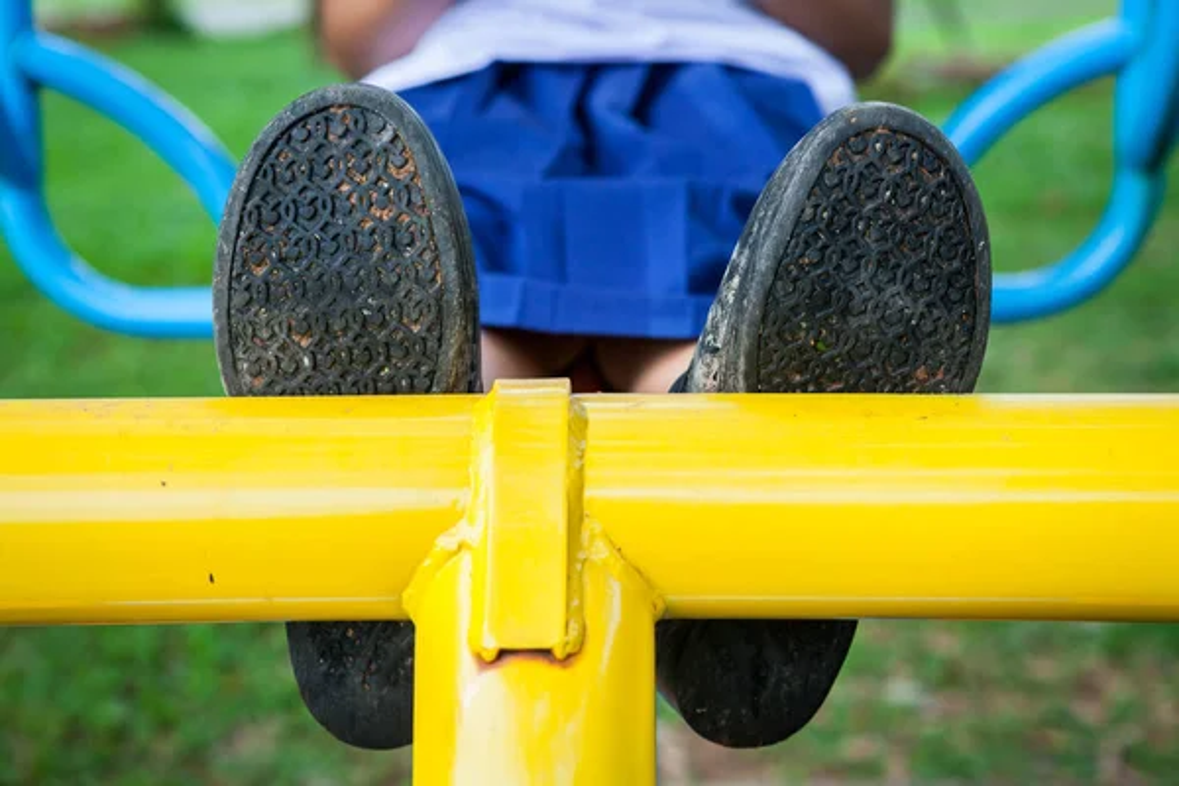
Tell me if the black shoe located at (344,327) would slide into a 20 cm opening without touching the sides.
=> yes
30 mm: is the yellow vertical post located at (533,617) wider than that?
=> yes
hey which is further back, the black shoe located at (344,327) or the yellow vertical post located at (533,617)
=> black shoe
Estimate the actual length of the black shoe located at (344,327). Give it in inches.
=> 8.6
